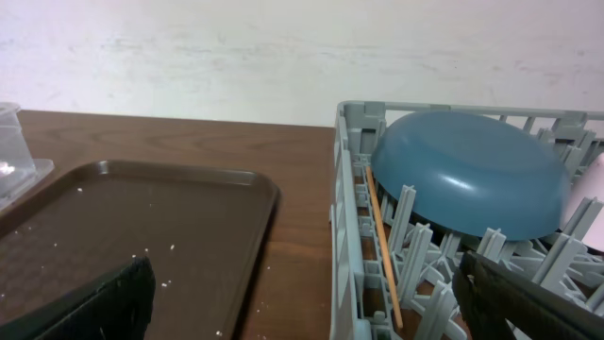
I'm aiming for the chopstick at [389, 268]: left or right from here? Right.
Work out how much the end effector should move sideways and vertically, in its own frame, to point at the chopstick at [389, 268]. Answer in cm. Right by 8.3 cm, down by 13.2 cm.
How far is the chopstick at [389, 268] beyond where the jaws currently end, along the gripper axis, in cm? ~14.9 cm.
